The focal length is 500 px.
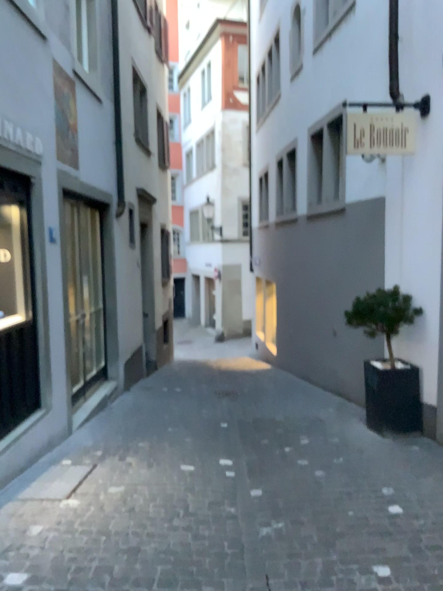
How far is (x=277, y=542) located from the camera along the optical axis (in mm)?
2758

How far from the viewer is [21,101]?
414cm

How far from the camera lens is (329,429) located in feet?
16.3

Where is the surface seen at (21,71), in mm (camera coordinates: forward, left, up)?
(4180, 1674, 1821)

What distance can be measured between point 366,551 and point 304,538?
1.14 ft

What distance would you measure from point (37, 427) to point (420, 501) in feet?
10.1

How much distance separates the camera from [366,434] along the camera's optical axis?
474 cm

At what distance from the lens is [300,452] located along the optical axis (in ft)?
14.2

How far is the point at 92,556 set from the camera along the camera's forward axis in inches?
102

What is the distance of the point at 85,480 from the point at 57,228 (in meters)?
2.35

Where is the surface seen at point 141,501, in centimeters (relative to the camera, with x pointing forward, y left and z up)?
(330, 53, -140)

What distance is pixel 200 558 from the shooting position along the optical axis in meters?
2.58

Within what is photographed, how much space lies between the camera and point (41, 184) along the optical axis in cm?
447

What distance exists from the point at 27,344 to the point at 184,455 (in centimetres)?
166

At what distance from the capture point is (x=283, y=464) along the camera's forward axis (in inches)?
160

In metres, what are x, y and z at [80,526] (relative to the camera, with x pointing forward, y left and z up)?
(2.92, 0.82, -1.39)
